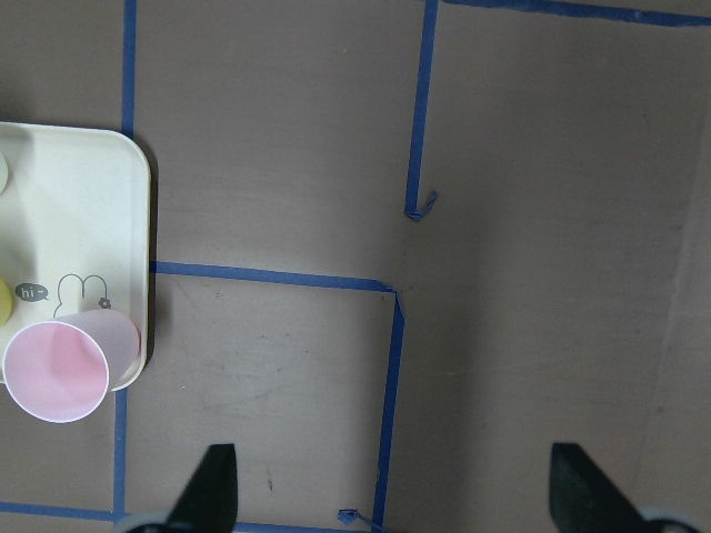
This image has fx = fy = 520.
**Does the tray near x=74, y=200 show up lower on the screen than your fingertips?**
no

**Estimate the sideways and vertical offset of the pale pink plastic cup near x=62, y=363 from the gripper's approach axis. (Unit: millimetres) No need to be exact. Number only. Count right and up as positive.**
[-259, -51]

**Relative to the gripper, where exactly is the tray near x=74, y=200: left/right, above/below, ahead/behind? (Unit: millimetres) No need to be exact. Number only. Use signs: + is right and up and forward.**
[-253, +83, +283]

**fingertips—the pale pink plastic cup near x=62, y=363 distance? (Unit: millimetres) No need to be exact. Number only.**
370

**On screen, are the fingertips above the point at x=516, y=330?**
no

